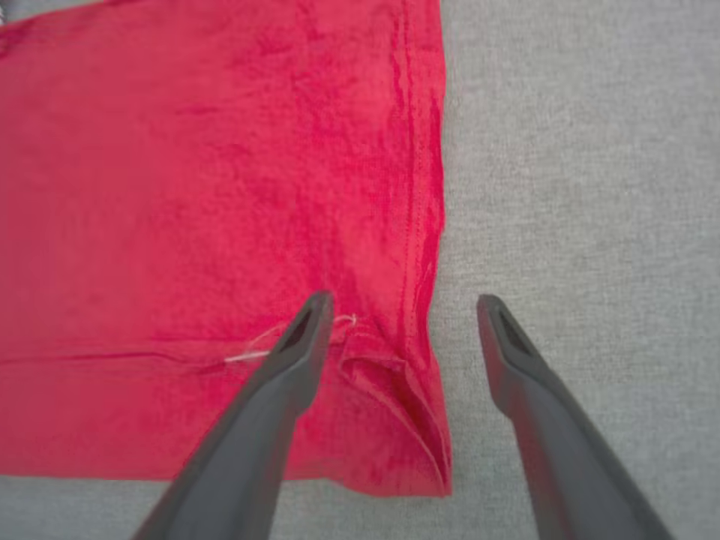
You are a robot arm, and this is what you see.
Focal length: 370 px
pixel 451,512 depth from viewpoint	6 inches
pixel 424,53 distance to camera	7 inches
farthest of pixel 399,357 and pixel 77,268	pixel 77,268
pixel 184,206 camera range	7 inches
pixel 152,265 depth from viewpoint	7 inches
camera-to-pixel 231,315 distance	7 inches
